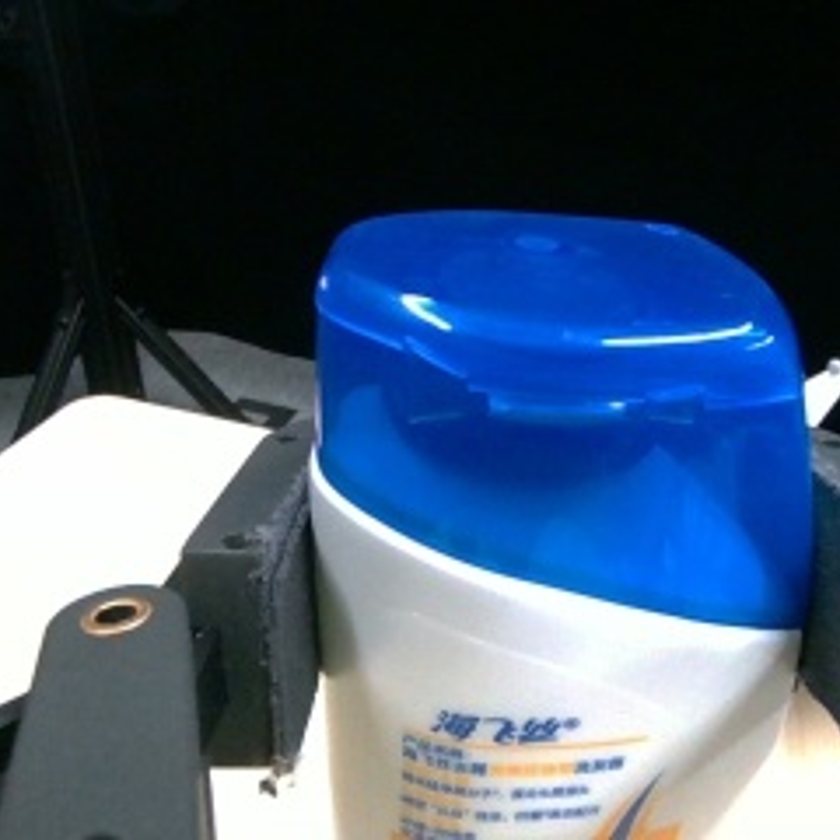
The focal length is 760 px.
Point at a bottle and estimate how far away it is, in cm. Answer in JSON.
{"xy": [561, 481], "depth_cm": 6.9}
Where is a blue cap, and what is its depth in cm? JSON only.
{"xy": [561, 425], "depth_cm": 6.7}
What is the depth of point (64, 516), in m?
0.444
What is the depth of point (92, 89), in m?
1.224
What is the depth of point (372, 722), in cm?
8.2
